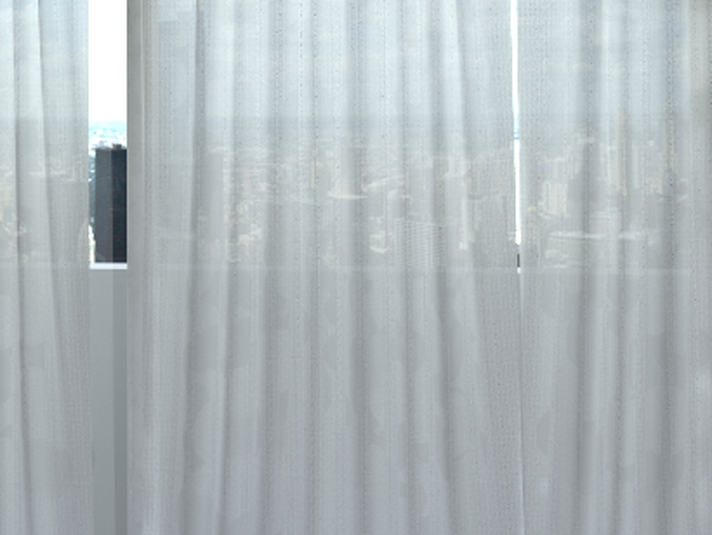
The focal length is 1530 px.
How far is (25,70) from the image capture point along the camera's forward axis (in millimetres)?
4640

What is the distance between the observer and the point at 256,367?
460 cm

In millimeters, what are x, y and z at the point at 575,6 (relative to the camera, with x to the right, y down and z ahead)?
(625, -745, 4373)

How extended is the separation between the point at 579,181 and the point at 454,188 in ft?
1.18

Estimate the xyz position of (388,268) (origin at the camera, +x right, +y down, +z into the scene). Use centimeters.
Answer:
(9, 0, 452)

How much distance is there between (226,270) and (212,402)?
1.29 ft

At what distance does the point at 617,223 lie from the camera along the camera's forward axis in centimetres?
437

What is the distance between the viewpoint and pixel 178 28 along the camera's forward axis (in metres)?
4.54

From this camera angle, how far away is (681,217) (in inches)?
170

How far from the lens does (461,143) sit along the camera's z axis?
4.44 meters

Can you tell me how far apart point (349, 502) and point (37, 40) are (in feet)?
5.54

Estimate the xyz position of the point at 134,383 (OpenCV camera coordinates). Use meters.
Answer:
(-0.68, 0.35, 4.75)

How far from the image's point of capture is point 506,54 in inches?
173

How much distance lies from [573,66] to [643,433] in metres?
1.04

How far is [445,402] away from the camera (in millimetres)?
4438

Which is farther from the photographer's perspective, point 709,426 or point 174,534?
point 174,534

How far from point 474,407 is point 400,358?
0.25 metres

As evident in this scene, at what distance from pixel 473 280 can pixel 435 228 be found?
0.60 ft

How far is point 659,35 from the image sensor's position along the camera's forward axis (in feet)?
14.1
